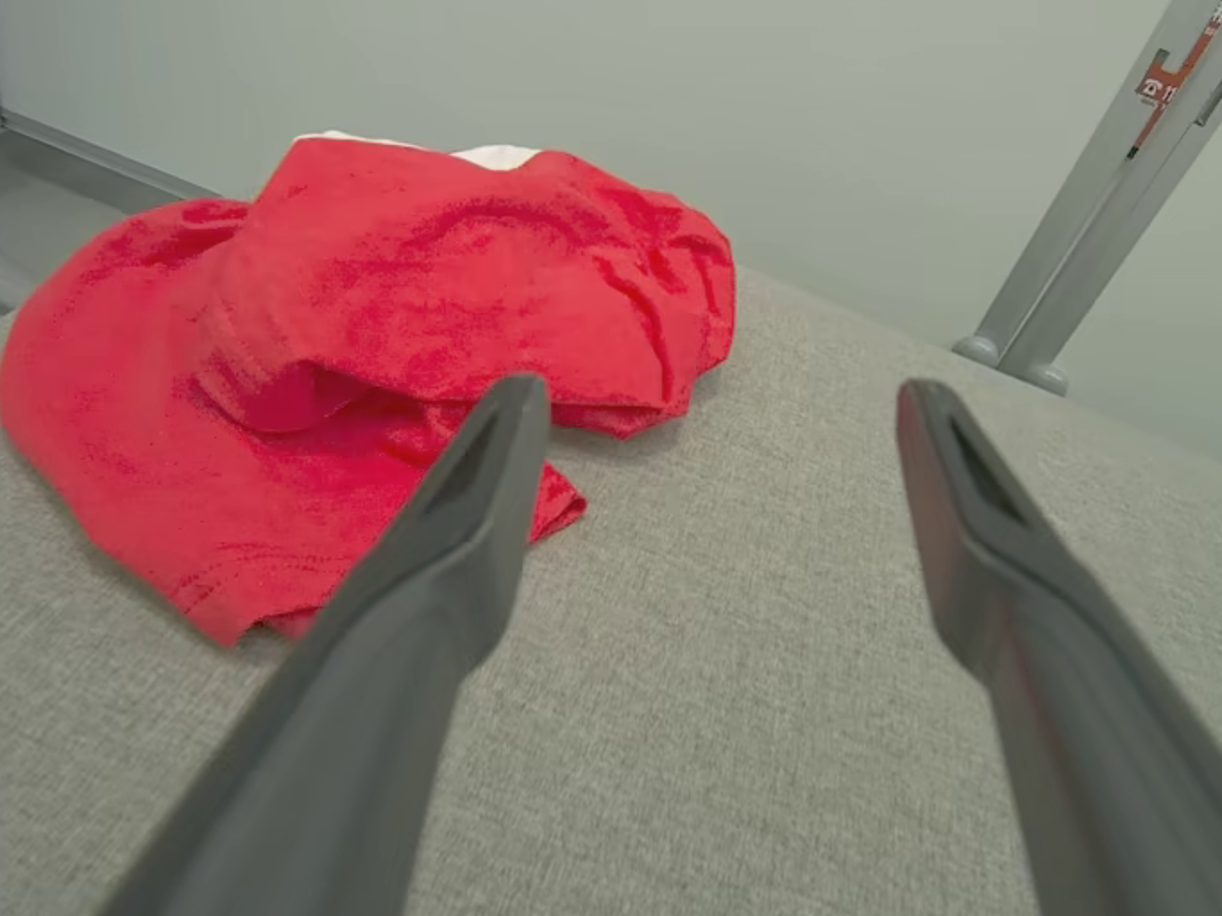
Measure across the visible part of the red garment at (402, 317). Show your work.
Actual size: about 22.6 cm
Opposite edges: (69, 507), (632, 186)
Size in pixels = sqrt((632 - 69)^2 + (507 - 186)^2) = 648 px
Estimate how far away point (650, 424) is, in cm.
29.1
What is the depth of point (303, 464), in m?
0.250
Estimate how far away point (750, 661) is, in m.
0.249
